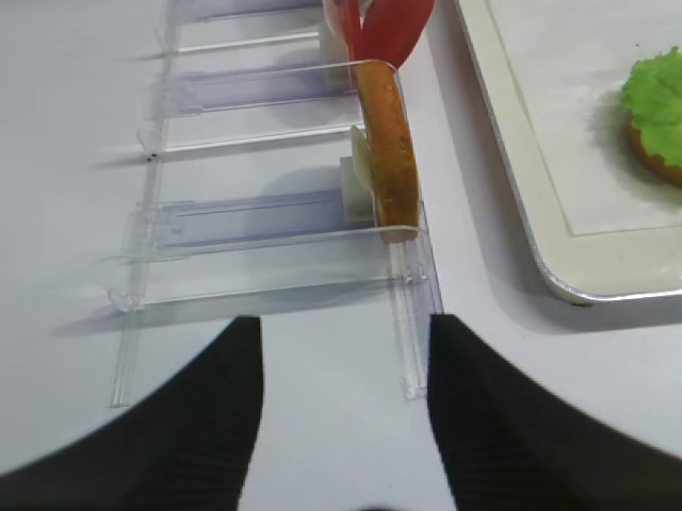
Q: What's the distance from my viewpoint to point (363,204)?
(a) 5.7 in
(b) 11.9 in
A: b
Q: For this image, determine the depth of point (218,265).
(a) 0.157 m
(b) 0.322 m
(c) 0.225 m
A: b
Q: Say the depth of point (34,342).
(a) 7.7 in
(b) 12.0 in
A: b
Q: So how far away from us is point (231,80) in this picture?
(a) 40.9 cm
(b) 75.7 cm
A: a
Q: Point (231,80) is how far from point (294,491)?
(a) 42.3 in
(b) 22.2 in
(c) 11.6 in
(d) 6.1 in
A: c
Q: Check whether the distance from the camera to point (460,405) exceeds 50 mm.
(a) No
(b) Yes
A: b
